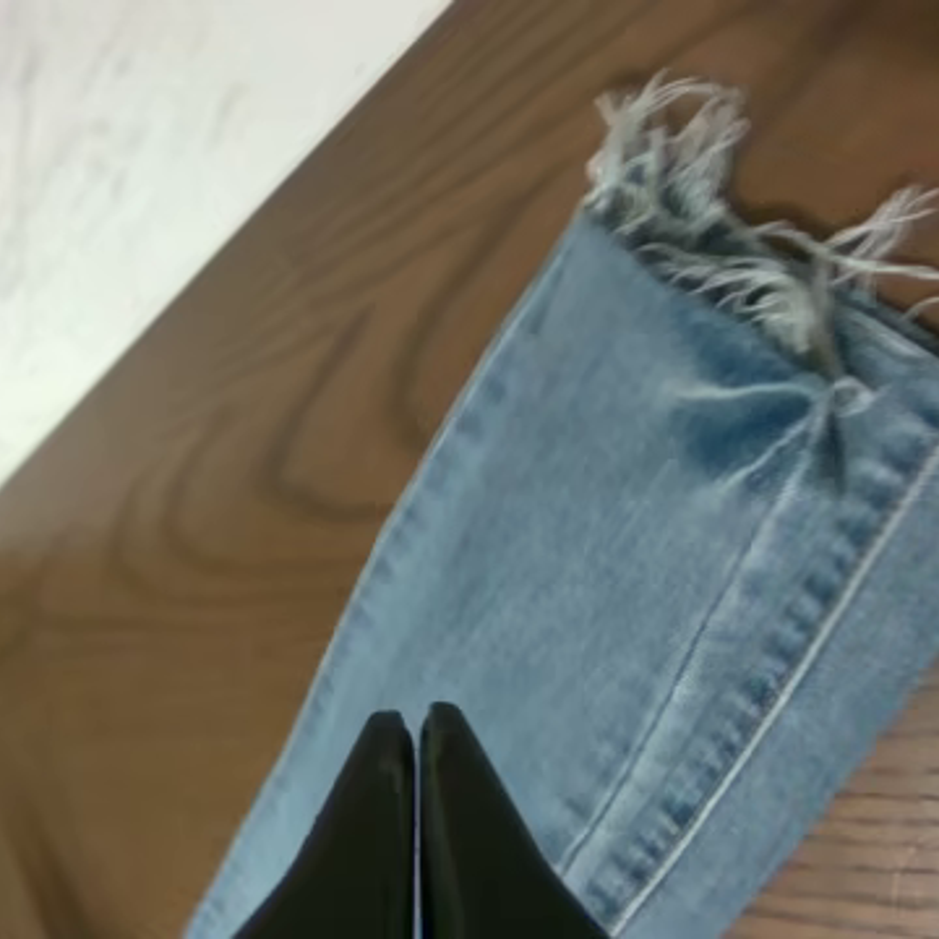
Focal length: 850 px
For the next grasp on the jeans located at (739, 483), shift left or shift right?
right
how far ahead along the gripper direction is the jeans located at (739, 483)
0.111 m
